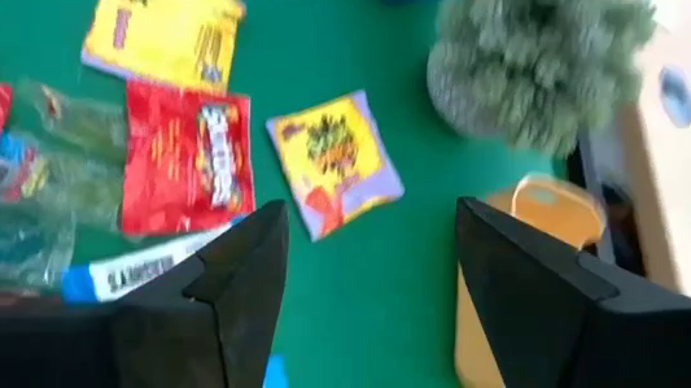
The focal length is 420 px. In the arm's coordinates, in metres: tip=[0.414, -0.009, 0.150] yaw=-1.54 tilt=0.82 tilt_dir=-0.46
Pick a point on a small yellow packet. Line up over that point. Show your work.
Small yellow packet: pixel (337, 161)
Going straight down, the gripper lands at: (227, 265)
Offset right in the image ~ 0.066 m
Offset up in the image ~ 0.069 m
Image right, in the arm's axes = (cos(yaw), sin(yaw)) = (cos(-1.54), sin(-1.54)) = (0.031, -1.000)
Image up, in the arm's axes = (-sin(yaw), cos(yaw)) = (1.000, 0.031)
Move = offset right * image right + offset up * image up = 0.066 * (0.031, -1.000) + 0.069 * (1.000, 0.031) = (0.071, -0.064) m
Goal = tip + move = (0.414, -0.009) + (0.071, -0.064) = (0.485, -0.073) m
Length of the move = sqrt(0.071**2 + (-0.064)**2) = 0.096 m
Lined up before the move (within 0.02 m)? 0.096 >= 0.02, so no
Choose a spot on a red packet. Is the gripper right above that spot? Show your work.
Red packet: pixel (204, 168)
Going straight down, the gripper lands at: (227, 265)
Offset right in the image ~ -0.020 m
Offset up in the image ~ 0.051 m
Image right, in the arm's axes = (cos(yaw), sin(yaw)) = (cos(-1.54), sin(-1.54)) = (0.031, -1.000)
Image up, in the arm's axes = (-sin(yaw), cos(yaw)) = (1.000, 0.031)
Move = offset right * image right + offset up * image up = -0.020 * (0.031, -1.000) + 0.051 * (1.000, 0.031) = (0.050, 0.022) m
Goal = tip + move = (0.414, -0.009) + (0.050, 0.022) = (0.464, 0.013) m
Length of the move = sqrt(0.050**2 + 0.022**2) = 0.055 m
Lined up (within 0.02 m)? 0.055 >= 0.02, so no
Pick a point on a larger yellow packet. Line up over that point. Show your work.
Larger yellow packet: pixel (163, 25)
Going straight down, the gripper lands at: (227, 265)
Offset right in the image ~ -0.053 m
Offset up in the image ~ 0.134 m
Image right, in the arm's axes = (cos(yaw), sin(yaw)) = (cos(-1.54), sin(-1.54)) = (0.031, -1.000)
Image up, in the arm's axes = (-sin(yaw), cos(yaw)) = (1.000, 0.031)
Move = offset right * image right + offset up * image up = -0.053 * (0.031, -1.000) + 0.134 * (1.000, 0.031) = (0.132, 0.057) m
Goal = tip + move = (0.414, -0.009) + (0.132, 0.057) = (0.546, 0.048) m
Length of the move = sqrt(0.132**2 + 0.057**2) = 0.144 m
Lined up before the move (within 0.02 m)? 0.144 >= 0.02, so no
